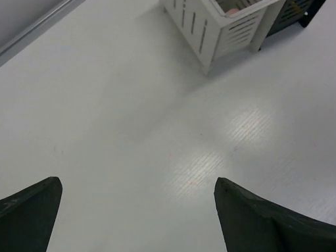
**How far across, left or right, is the white container seen at (223,32) from the jaws?**
right 11.9cm

**Determine if the end effector, advanced 40cm along its pointing direction, would still be short of the white container seen at (223,32). Reply YES or NO.**
NO

